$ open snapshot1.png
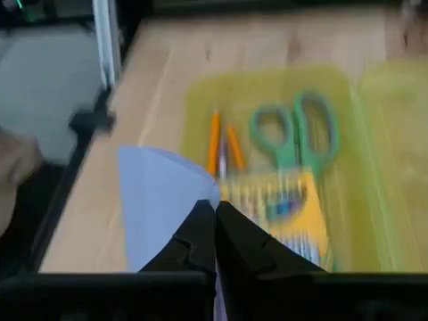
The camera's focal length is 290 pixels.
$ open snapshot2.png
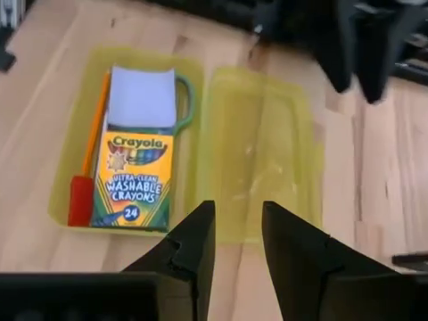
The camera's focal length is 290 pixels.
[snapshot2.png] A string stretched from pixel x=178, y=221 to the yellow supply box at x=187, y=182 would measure 4.5 cm.
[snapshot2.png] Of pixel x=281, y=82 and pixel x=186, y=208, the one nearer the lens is pixel x=186, y=208.
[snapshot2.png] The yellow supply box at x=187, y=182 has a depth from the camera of 32.7 cm.
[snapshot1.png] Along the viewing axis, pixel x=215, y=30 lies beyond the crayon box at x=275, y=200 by 13.8 cm.
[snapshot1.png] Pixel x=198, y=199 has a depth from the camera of 10.7 cm.
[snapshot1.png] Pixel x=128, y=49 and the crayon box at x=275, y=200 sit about 27.8 cm from each other.
